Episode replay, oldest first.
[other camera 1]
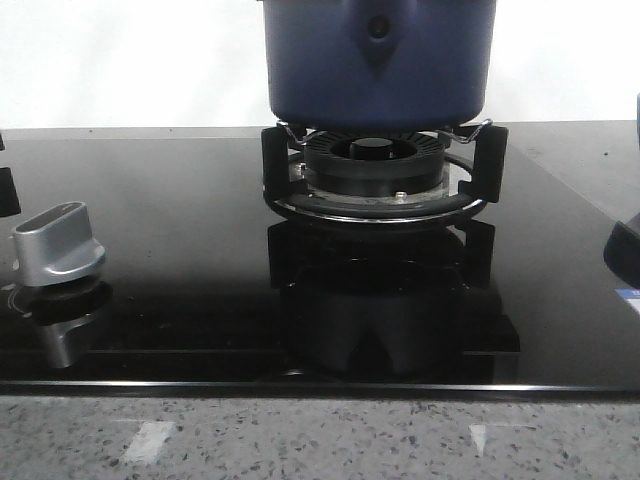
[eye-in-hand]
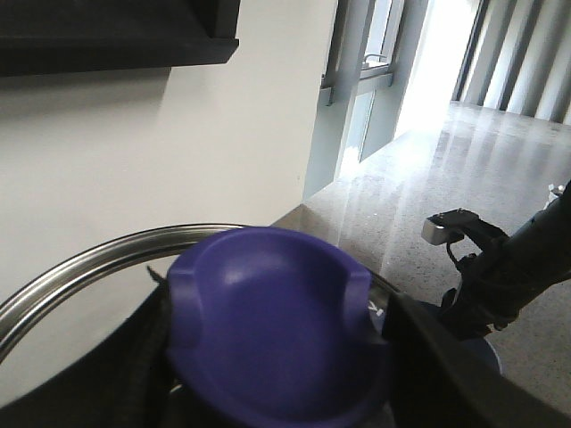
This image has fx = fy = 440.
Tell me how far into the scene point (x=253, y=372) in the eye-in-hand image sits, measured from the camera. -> 3.8 inches.
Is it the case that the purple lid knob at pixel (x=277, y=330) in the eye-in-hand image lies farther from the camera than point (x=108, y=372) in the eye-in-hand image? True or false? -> True.
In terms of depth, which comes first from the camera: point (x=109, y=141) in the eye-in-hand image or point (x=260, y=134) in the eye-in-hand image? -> Point (x=109, y=141) in the eye-in-hand image.
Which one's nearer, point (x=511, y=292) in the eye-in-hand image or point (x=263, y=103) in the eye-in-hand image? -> Point (x=511, y=292) in the eye-in-hand image.
